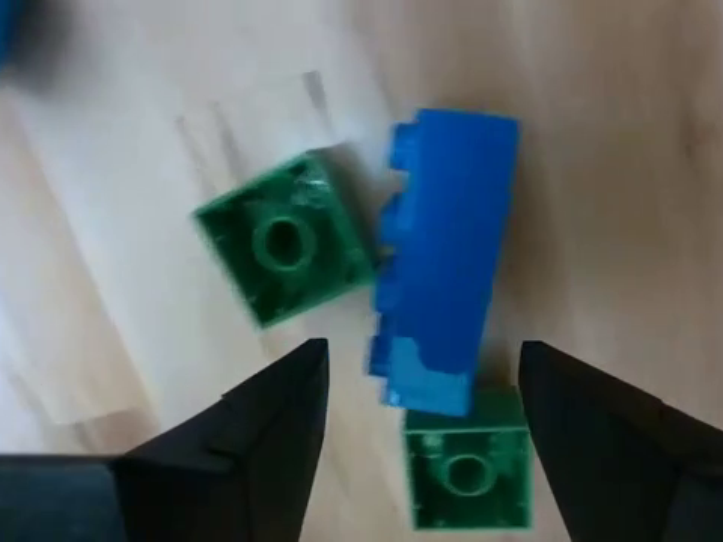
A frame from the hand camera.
Query: What's the range from the camera to the long blue block located at (x=446, y=286) in inches? Roughly is fine. Just the number.
Result: 4
Query: What's the range from the camera to the green block located at (x=466, y=475) in inches? Roughly is fine. Just the number.
Result: 5
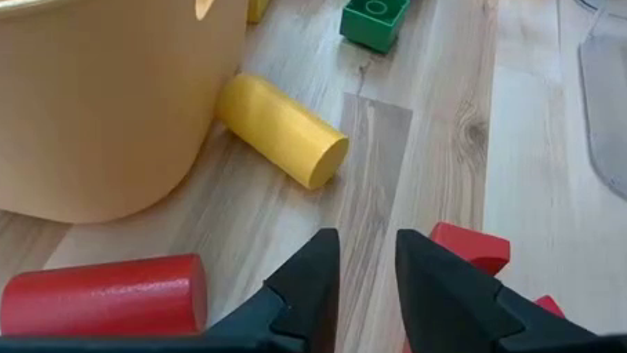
Query: What's the range from the camera to the yellow cylinder located at (x=282, y=130) in inches? Roughly is fine. Just the number.
Result: 8
Query: What's the range from the camera to the surface at (x=207, y=280) in inches? Roughly is fine. Just the number.
Result: 7
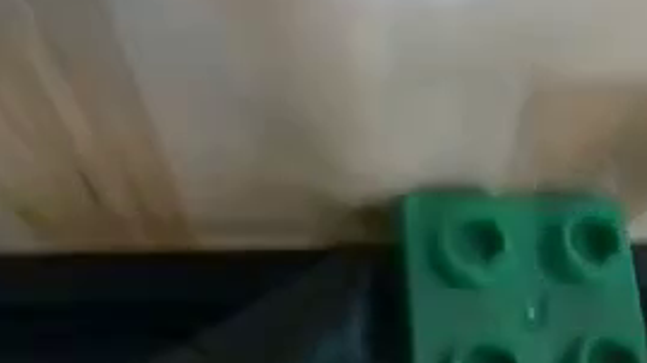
Query: What's the range from the camera to the surface at (x=470, y=344) in inches? Roughly is fine. Just the number.
Result: 4
Query: What's the range from the camera to the surface at (x=15, y=304) in inches? Roughly is fine. Just the number.
Result: 4
